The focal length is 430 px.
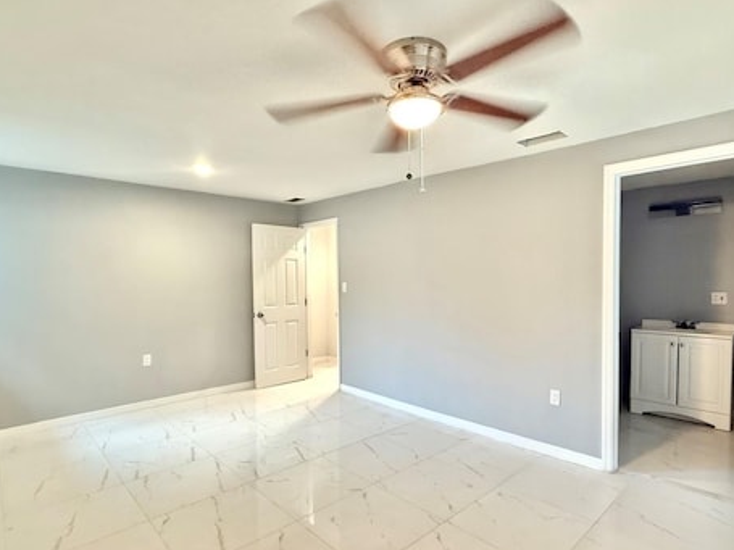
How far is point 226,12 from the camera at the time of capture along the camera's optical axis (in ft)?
5.13

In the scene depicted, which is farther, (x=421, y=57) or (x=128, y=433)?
(x=128, y=433)

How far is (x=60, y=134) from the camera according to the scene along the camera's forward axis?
287 cm

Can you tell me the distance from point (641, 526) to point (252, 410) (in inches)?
133

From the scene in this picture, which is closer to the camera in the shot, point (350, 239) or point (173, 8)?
point (173, 8)

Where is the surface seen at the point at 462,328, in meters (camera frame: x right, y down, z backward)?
(0.85, 0.48, -3.73)

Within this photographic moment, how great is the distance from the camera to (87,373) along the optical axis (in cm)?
407

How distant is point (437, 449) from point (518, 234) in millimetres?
1799

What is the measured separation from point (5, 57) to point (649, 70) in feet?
9.20

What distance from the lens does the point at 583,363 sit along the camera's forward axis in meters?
2.97

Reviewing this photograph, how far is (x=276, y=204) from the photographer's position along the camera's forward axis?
541 centimetres

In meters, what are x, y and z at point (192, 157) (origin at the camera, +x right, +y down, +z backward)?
(-1.32, -0.89, -3.36)

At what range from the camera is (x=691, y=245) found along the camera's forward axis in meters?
4.05

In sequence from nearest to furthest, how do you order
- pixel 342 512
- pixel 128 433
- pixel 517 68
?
pixel 517 68
pixel 342 512
pixel 128 433

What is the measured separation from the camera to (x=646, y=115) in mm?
2445

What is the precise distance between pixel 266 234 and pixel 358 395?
2.21 m

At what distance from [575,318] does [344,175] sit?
2278mm

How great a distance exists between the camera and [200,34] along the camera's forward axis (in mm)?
1709

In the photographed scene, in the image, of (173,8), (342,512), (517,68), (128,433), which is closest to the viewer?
(173,8)

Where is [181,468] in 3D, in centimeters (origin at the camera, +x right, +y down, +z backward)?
(-130, 137, -299)

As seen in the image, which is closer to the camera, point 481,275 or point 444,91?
point 444,91

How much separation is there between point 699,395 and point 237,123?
4.33 meters

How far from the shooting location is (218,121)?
2.60 metres
